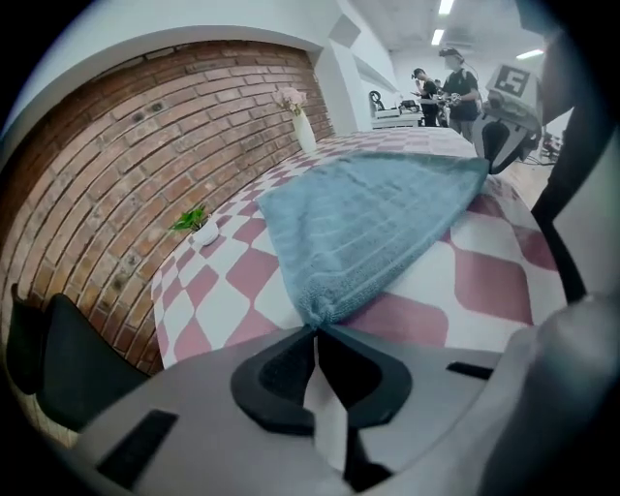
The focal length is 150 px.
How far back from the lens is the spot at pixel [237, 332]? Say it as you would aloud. Thirteen centimetres
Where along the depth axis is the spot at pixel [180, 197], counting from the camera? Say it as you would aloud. Thirty-eight centimetres
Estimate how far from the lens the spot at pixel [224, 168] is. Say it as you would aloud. Forty-eight centimetres
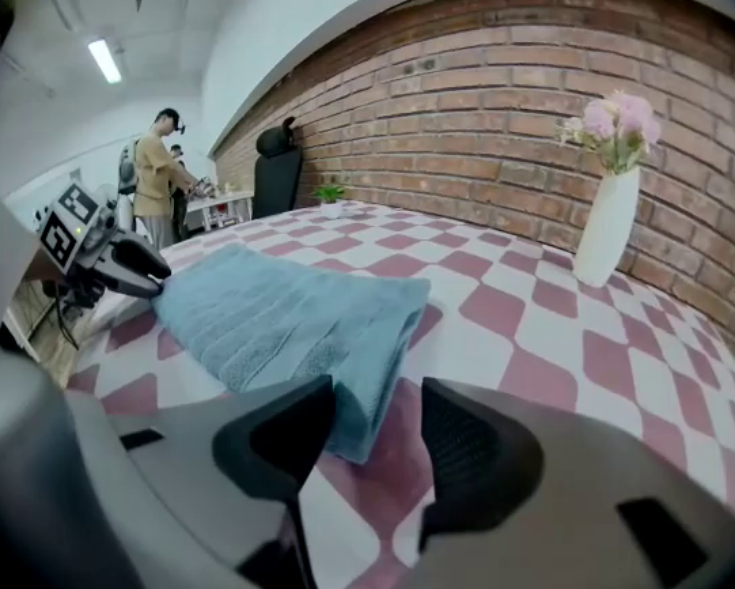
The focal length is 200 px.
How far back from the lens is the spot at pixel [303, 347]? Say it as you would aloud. Thirteen centimetres
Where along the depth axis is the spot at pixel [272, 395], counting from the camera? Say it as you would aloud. Seven centimetres
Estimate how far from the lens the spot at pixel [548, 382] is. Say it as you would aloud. Twelve centimetres
